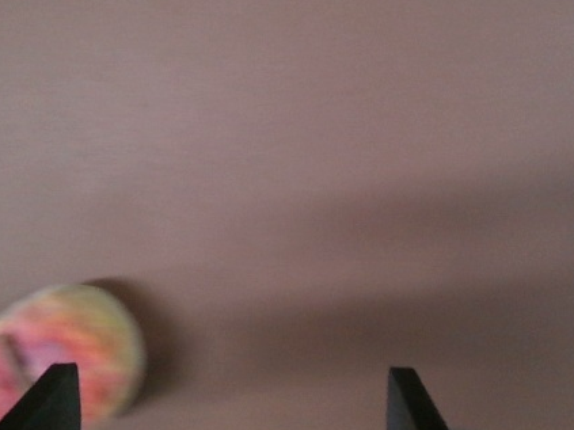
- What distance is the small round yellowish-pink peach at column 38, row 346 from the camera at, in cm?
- 22 cm
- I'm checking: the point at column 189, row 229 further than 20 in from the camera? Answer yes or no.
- no
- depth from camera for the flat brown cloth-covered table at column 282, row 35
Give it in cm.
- 26 cm
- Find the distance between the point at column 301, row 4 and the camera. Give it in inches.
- 10 in
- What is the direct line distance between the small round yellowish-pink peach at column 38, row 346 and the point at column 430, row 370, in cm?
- 19 cm
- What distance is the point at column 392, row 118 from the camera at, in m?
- 0.27 m
